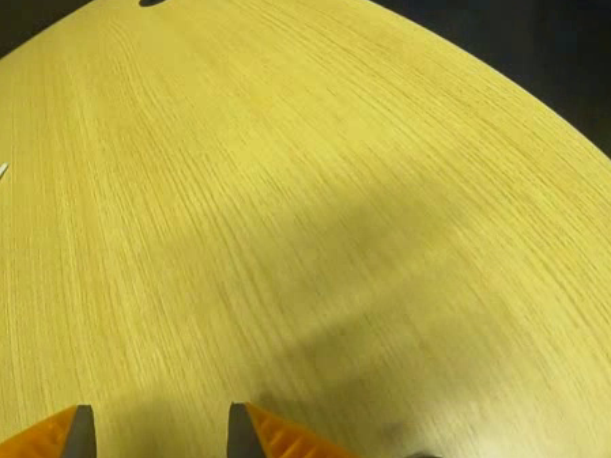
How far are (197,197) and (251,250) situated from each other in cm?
5.6

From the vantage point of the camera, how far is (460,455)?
0.481ft

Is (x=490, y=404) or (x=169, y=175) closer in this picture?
(x=490, y=404)

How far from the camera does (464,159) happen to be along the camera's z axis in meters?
0.222

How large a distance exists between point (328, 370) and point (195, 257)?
0.326ft

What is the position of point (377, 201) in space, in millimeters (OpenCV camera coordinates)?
(37, -15, 221)

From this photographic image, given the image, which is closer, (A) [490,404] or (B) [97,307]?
(A) [490,404]

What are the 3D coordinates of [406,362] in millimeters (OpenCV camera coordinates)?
(46, 61, 175)

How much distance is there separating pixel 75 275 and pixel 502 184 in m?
0.252

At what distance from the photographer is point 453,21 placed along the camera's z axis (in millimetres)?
536

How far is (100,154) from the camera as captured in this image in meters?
0.300

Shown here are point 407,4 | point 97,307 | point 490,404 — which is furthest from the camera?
point 407,4

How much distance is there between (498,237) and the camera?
195 mm

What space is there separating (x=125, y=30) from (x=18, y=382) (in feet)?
1.383

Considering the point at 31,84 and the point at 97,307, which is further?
the point at 31,84

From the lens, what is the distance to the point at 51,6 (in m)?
0.471

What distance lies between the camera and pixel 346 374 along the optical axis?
177mm

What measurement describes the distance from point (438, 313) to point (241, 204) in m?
0.125

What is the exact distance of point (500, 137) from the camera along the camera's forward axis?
0.224 metres

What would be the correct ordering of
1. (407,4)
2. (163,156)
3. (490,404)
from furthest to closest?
(407,4), (163,156), (490,404)

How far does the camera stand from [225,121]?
283 millimetres

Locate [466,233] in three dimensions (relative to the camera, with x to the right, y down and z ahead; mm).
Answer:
(78, 2, 201)

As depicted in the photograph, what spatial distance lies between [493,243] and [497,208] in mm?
21
